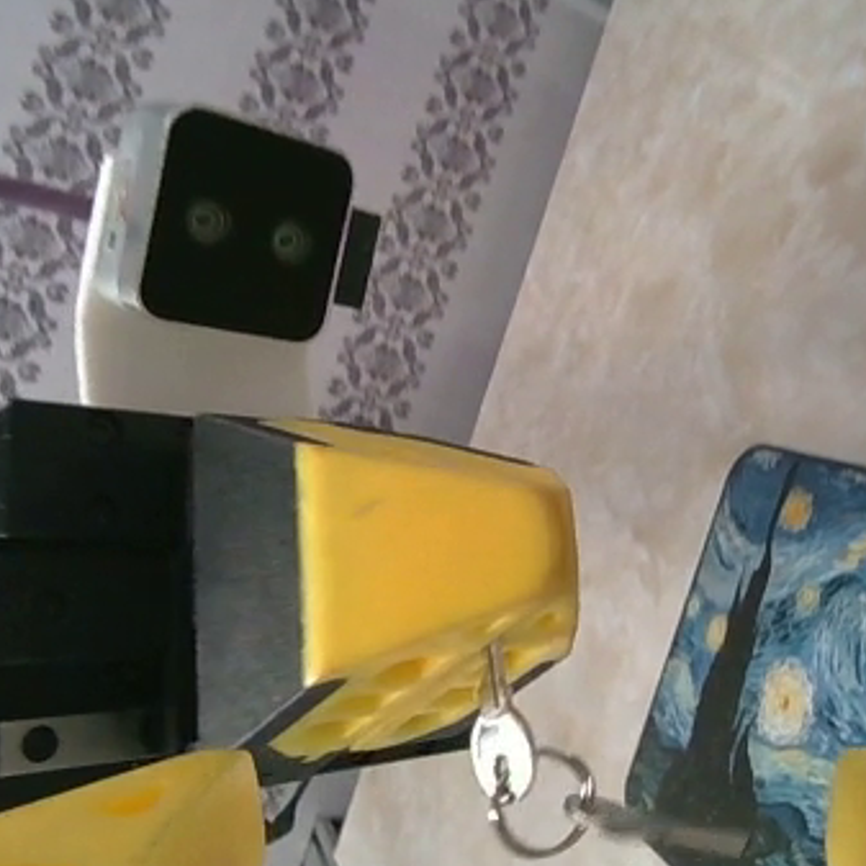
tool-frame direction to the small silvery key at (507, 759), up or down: down
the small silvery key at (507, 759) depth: 5.6 inches
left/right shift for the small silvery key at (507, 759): left by 0.2 inches
